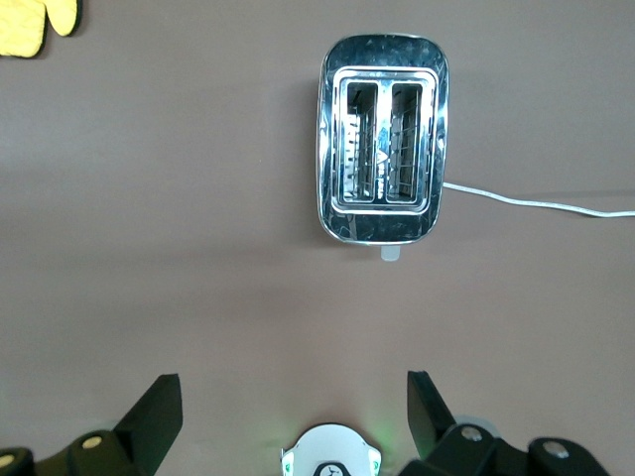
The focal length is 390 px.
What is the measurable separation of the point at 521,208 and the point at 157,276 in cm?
64.2

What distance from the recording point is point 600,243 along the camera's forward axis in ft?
2.168

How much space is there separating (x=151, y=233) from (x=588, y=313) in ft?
2.588

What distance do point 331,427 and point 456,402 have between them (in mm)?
240

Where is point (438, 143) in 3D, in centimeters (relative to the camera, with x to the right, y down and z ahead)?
(14.1, -11.5, 45.8)

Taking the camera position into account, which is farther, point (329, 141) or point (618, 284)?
point (618, 284)

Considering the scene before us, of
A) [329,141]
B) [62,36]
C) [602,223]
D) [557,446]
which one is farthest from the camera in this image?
[602,223]

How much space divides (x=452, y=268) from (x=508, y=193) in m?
0.156

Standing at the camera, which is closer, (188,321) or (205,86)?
(205,86)

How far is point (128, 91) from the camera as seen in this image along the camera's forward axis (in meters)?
0.618

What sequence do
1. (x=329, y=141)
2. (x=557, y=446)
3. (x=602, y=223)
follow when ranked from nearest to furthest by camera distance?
(x=557, y=446), (x=329, y=141), (x=602, y=223)

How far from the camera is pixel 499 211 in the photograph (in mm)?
652

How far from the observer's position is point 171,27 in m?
0.601

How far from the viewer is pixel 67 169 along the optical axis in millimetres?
641

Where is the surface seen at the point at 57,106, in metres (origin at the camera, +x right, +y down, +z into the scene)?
(-0.430, -0.218, 0.623)

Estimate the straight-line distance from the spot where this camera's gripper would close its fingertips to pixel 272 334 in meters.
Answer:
0.549

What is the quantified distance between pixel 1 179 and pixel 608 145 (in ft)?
3.349

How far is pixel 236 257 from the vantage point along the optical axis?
66.9 centimetres

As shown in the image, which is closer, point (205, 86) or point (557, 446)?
point (557, 446)

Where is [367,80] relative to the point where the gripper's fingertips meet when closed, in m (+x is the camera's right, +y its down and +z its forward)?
(0.066, -0.244, 0.280)

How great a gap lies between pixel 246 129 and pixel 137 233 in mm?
261

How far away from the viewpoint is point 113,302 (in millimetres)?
685

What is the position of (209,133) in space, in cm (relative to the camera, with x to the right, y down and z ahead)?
(-18.1, -17.5, 63.0)

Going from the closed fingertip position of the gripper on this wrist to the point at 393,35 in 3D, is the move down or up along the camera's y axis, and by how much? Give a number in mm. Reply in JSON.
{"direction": "up", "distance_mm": 293}

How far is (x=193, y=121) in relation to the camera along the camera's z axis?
0.627 meters

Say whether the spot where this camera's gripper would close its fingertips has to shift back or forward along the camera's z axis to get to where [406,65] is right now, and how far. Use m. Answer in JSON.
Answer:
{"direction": "forward", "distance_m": 0.275}

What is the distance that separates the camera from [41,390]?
717 mm
